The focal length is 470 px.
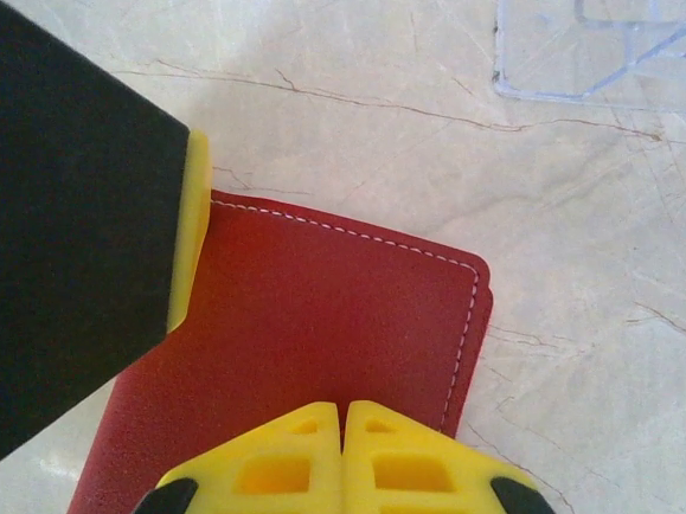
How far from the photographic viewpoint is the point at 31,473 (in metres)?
0.109

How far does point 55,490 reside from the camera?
0.109m

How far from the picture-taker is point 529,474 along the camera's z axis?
0.368 ft

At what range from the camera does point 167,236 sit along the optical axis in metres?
0.072

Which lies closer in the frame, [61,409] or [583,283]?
[61,409]

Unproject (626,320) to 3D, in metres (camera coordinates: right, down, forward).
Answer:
(0.071, 0.016, 0.117)

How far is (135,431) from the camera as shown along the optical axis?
10.7 cm

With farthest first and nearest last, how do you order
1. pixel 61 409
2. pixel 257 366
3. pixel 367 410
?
pixel 257 366 → pixel 367 410 → pixel 61 409

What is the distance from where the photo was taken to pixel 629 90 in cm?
12.4

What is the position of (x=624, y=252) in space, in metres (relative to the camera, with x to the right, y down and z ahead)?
(0.072, -0.001, 0.119)

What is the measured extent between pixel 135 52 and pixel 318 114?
0.170 ft

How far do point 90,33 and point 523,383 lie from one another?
145 millimetres

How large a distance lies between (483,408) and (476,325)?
0.070ft

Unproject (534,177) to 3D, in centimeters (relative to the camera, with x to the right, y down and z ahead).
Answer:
(5.0, -2.1, 12.1)

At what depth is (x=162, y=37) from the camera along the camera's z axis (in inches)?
4.84

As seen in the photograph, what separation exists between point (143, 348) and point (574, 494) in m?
0.104

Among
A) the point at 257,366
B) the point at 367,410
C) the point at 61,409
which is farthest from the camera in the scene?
the point at 257,366

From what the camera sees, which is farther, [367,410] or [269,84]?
[269,84]

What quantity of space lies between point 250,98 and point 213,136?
0.014m

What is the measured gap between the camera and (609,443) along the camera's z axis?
0.372 feet

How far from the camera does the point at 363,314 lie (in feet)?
0.356

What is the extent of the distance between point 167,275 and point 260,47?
0.251ft
